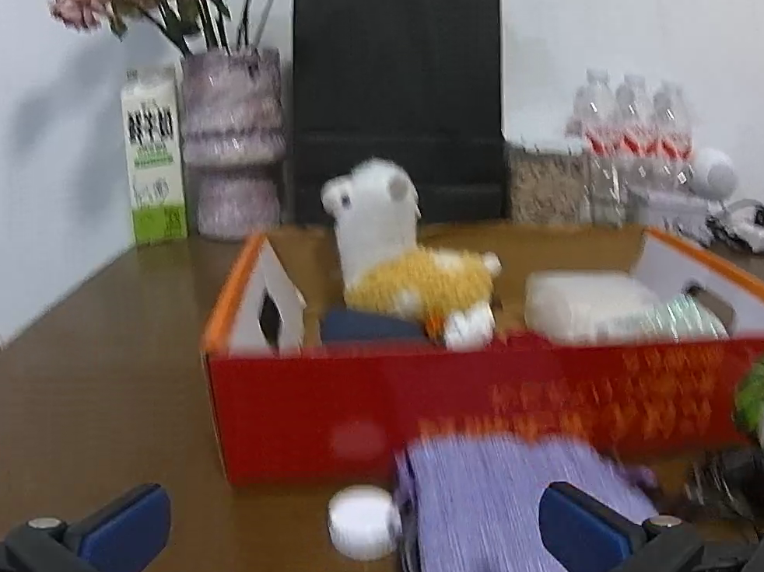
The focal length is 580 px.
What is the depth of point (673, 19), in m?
0.673
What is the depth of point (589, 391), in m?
0.247
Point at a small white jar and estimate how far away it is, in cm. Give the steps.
Position in the image: (362, 520)
Edge pixels: (327, 523), (400, 523)
Size in pixels = 400 − 327 = 73 px
Real size ≈ 3.0 cm
Distance = focal length × real size / size in pixels = 580 × 3.0 / 73 = 23.8 cm
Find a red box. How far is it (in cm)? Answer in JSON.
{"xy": [516, 399], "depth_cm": 24.6}
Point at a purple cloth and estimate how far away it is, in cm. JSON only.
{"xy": [484, 524], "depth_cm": 20.9}
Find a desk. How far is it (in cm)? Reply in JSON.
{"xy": [48, 414], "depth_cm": 33.3}
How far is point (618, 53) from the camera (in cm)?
70.4
